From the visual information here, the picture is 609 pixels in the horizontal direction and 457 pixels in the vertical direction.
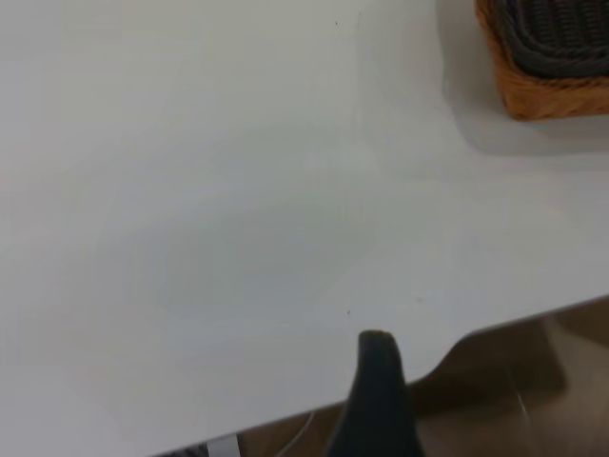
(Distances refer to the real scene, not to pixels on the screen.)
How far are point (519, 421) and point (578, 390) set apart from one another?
0.144 metres

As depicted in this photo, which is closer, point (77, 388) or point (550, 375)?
point (77, 388)

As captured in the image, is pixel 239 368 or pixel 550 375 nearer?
pixel 239 368

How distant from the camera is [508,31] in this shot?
17.56 inches

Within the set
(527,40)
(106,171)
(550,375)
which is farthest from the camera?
(550,375)

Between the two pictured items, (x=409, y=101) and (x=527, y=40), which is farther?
(x=409, y=101)

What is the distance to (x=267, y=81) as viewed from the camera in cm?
57.1

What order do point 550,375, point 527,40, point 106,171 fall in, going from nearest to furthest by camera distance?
1. point 527,40
2. point 106,171
3. point 550,375

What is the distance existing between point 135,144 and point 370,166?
0.723 ft

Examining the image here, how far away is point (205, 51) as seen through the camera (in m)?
0.585

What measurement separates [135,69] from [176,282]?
0.226m

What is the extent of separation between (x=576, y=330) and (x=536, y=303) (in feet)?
2.932

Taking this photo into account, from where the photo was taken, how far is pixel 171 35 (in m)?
0.592

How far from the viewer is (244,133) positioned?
1.805ft

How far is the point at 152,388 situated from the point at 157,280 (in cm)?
9.0

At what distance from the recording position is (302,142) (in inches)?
21.49

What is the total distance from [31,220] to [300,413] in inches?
11.48

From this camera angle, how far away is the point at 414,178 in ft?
1.738

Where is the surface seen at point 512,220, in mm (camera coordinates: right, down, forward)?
(176, -13, 512)

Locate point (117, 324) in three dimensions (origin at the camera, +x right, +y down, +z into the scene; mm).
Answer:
(-161, 74, 487)

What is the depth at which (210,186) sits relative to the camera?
20.94 inches

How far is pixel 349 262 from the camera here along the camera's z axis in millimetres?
502

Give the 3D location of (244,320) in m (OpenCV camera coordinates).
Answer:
(-0.056, 0.071, 0.486)
